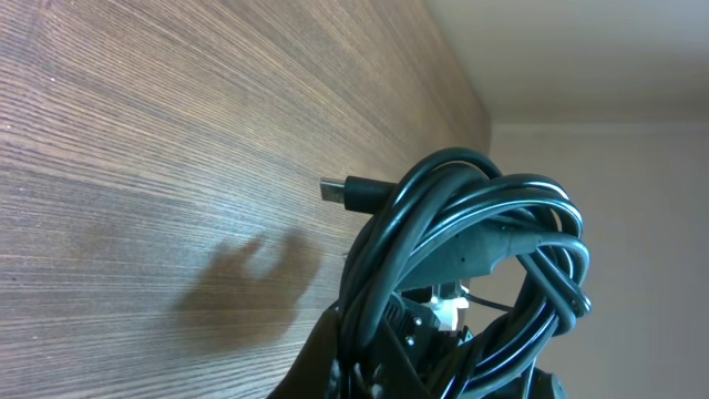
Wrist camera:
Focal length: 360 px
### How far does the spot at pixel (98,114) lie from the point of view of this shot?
Estimated at 21.2 centimeters.

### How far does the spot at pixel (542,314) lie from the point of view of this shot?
Estimated at 12.1 centimeters.

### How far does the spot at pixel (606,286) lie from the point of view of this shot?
Estimated at 78.2 centimeters.

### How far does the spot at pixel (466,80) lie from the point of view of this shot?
Estimated at 75.8 centimeters.

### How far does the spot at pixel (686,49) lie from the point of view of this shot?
Estimated at 57.9 centimeters.

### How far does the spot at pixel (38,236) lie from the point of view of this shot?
Estimated at 19.4 centimeters.

